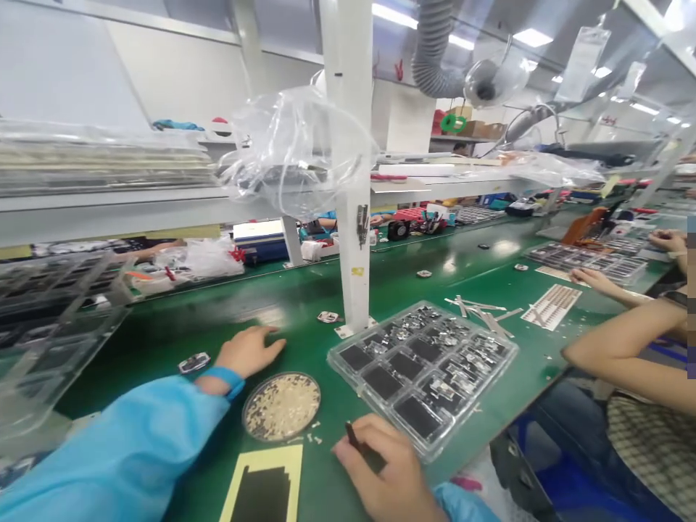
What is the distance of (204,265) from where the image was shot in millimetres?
759

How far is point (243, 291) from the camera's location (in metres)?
0.800

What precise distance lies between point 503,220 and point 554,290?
101.2 centimetres

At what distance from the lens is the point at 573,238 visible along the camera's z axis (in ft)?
2.999

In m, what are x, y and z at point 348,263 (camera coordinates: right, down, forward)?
(0.003, 0.005, 0.392)

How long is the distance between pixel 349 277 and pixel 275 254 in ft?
1.796

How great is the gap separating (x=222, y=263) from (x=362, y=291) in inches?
21.82

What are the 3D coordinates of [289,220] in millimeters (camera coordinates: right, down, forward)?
(-188, -173, 745)

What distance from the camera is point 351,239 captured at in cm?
36.2

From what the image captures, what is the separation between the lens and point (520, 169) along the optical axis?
506 mm

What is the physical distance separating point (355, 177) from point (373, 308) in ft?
1.562

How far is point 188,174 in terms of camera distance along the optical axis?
25.2cm

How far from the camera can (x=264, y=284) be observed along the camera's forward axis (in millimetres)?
832

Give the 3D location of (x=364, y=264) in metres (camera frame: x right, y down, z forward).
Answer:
(0.030, 0.008, 0.406)

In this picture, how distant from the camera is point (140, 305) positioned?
2.444 ft

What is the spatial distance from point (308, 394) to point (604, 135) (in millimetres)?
2541

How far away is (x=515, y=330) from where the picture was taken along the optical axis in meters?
0.508
